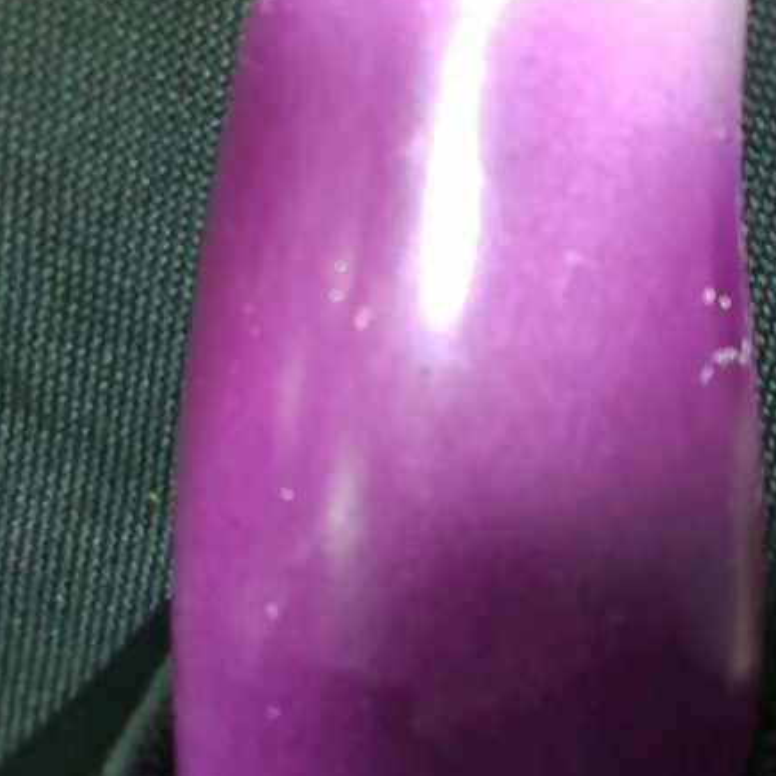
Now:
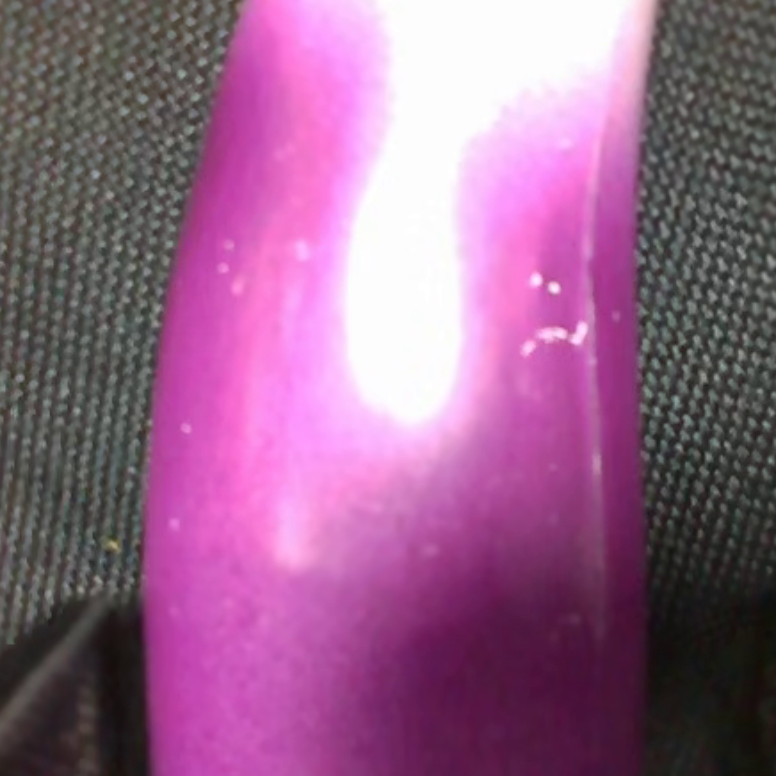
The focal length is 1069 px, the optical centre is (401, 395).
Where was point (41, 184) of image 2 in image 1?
[86, 173]
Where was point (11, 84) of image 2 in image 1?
[58, 85]
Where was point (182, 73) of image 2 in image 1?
[207, 73]
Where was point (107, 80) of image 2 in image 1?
[142, 80]
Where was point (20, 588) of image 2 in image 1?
[70, 537]
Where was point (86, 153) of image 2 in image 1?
[124, 145]
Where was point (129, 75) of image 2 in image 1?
[160, 75]
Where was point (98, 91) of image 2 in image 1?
[134, 90]
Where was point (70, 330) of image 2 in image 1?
[112, 302]
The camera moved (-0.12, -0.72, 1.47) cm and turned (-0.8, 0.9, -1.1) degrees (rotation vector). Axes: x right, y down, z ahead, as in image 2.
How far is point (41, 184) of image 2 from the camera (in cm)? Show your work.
In image 1: (86, 173)
Lens distortion: small
Without the rotation = (86, 173) rotated by (0.8, -0.9, 1.1) degrees = (71, 150)
Shift in y = 150 - 184 = -34 px
Pixels from centre = 150 - 395 = -245 px
Depth = (focal length * move down - pixels from centre * move ahead) / shift = (1069 * (-0.72) - (-245) * 1.47) / (-34) = (-769.68 - (-360.15)) / (-34) = -409.53 / (-34) = 12.0 cm
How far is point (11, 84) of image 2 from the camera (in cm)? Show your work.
In image 1: (58, 85)
Lens distortion: small
Without the rotation = (58, 85) rotated by (0.8, -0.9, 1.1) degrees = (44, 60)
Shift in x = 44 - 11 = 33 px
Pixels from centre = 44 - 401 = -357 px
Depth = (focal length * move right - pixels from centre * move ahead) / shift = (1069 * (-0.12) - (-357) * 1.47) / 33 = (-128.28 - (-524.79)) / 33 = 396.51 / 33 = 12.0 cm
